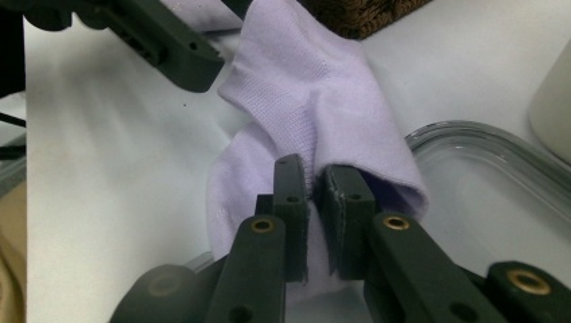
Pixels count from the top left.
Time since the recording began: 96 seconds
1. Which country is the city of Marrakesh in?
Morocco
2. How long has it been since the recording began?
96 seconds
3. What's the spatial distance between the surface at x=247, y=229 and the sock @ x=317, y=115, in millimetres? Say it as you would aloud.
forty-nine millimetres
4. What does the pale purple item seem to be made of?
It seems to be made of soft knitted fabric.
5. For the surface at x=247, y=229 and the surface at x=58, y=111, which is farther from the camera?
the surface at x=58, y=111
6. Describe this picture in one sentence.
Dark gripper fingers are at a pale lavender piece of knitted fabric, which looks like a sock, on a white surface beside a clear container.
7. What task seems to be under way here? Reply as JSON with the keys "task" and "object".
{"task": "gripping or handling fabric", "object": "pale lavender knitted item, likely a sock"}
8. Give me the depth of the sock @ x=317, y=115. Use millimetres. Say it as you would aloud.
ninety-six millimetres
9. How far apart, point to point, are the surface at x=477, y=176 and the surface at x=350, y=62, in millimetres? Say it as you would aloud.
sixty-seven millimetres
